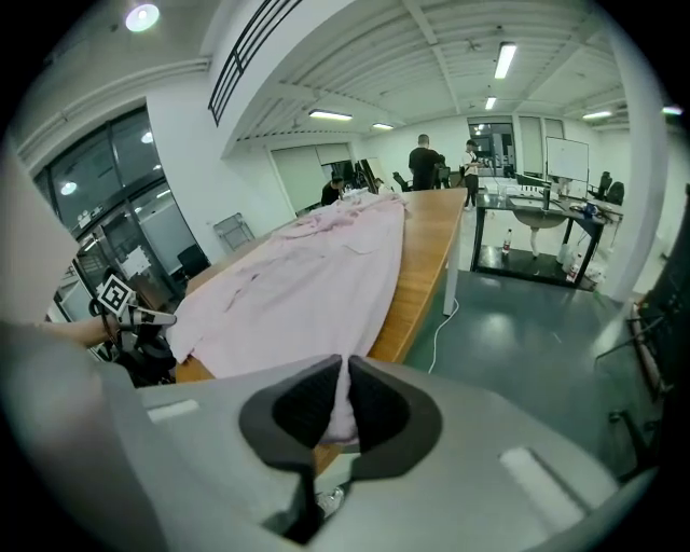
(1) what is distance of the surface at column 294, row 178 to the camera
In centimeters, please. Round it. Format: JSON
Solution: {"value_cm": 405}
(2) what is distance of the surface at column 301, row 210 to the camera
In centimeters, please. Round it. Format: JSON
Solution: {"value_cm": 443}
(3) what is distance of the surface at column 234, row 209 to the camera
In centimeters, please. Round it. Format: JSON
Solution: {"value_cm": 297}
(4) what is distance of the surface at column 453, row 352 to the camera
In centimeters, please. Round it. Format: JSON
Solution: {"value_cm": 78}
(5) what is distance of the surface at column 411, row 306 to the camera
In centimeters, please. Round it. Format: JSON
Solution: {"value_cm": 17}
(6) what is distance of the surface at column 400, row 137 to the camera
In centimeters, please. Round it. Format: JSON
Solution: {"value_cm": 459}
